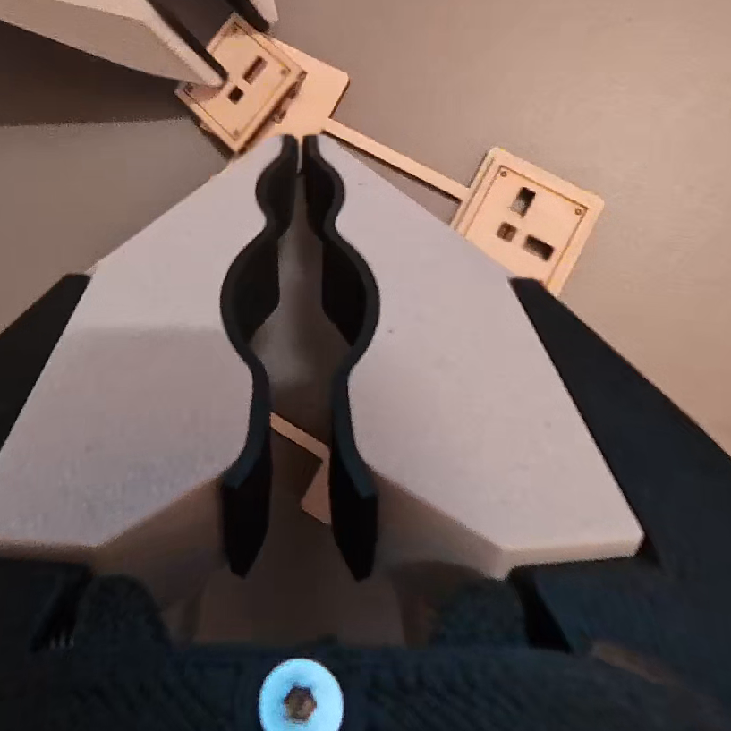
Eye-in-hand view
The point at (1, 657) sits 0.060 m from the camera.
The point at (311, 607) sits 0.161 m from the camera.
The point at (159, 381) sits 0.080 m from the camera.
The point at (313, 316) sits 0.155 m from the camera.
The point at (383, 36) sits 0.148 m from the camera.
